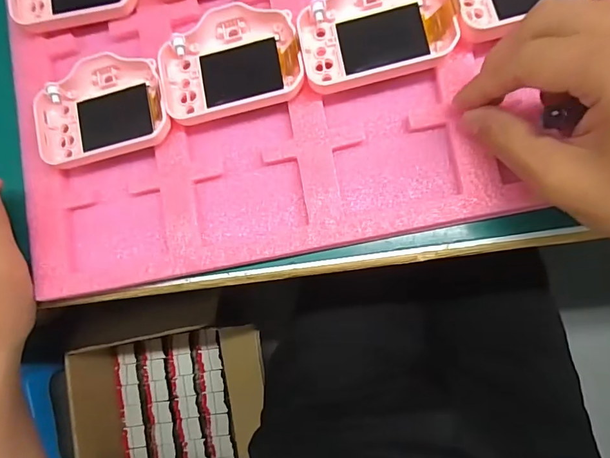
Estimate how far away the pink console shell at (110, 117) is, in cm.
25.4
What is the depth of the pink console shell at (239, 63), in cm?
24.4
